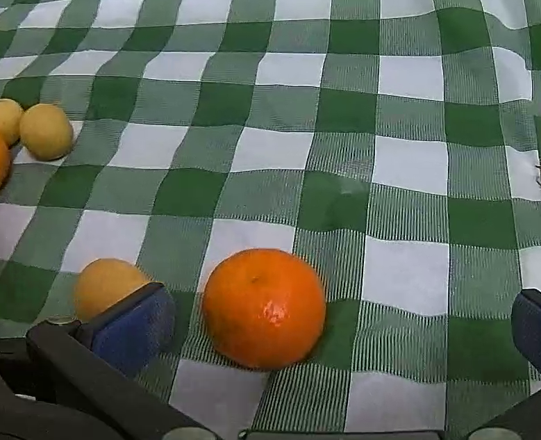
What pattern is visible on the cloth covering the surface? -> Green and white checks
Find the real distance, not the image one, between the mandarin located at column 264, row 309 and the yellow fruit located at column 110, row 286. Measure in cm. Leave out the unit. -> 5.4
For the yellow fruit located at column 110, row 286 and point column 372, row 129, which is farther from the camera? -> point column 372, row 129
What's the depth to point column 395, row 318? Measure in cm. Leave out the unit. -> 17.3
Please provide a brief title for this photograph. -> Round Fruit on a Tablecloth
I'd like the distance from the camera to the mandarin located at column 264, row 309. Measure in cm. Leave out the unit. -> 15.2
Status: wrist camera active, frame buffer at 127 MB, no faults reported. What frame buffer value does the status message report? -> 127 MB
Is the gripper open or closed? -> The gripper is open.
